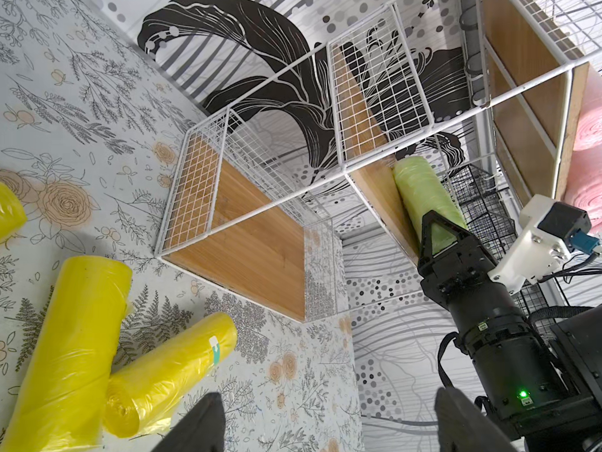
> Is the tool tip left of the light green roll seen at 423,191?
Yep
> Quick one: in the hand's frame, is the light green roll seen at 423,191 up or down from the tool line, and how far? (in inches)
1.9 inches down
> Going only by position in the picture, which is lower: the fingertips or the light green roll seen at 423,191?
The fingertips
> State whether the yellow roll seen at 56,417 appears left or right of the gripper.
Left
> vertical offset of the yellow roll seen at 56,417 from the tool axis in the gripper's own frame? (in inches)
4.1 inches down
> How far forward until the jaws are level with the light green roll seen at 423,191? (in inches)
12.1 inches
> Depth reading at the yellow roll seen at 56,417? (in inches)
7.8 inches
